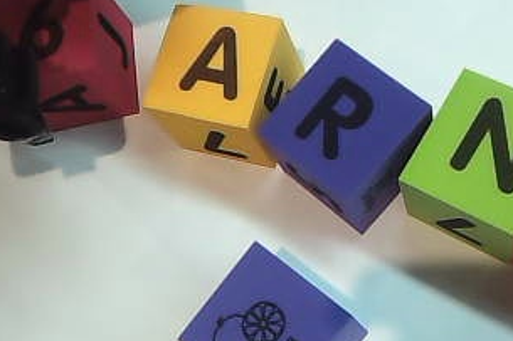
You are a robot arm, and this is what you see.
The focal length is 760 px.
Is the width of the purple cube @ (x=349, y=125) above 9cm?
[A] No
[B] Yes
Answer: A
